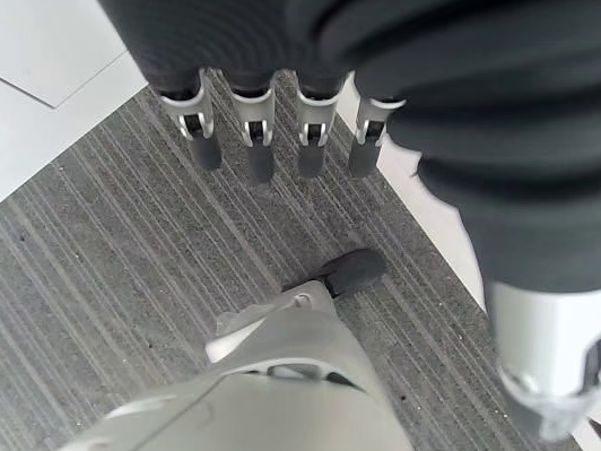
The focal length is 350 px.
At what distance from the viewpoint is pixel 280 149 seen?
2.091ft

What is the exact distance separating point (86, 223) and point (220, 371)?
0.589 meters

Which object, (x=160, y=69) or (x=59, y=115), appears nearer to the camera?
(x=160, y=69)

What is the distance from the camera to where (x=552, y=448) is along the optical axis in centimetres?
55.5

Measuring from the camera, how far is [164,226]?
641 millimetres

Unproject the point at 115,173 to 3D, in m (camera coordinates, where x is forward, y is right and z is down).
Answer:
(0.656, -0.333, -0.093)

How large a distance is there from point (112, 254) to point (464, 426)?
68.6 centimetres

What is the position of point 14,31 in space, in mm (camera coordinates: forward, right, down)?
(434, -334, -226)

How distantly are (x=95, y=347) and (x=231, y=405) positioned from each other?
1.987 ft

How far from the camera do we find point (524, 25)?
0.042m

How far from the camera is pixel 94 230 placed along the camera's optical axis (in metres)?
0.649

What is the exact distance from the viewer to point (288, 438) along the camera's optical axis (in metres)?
0.131

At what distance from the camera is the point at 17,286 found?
0.651 m

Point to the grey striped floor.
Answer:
(89, 265)

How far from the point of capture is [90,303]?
2.095 ft

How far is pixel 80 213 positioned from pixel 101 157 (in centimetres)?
10.7

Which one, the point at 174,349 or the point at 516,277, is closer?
the point at 516,277

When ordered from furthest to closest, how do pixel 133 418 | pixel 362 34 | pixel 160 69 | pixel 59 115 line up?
pixel 59 115 > pixel 133 418 > pixel 160 69 > pixel 362 34
